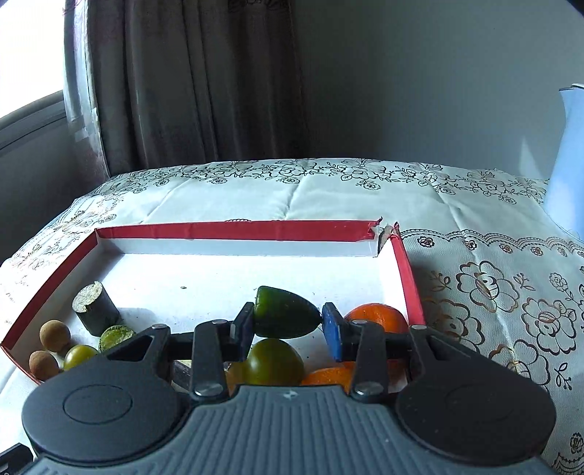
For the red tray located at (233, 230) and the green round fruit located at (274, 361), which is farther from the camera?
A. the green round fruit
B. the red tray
B
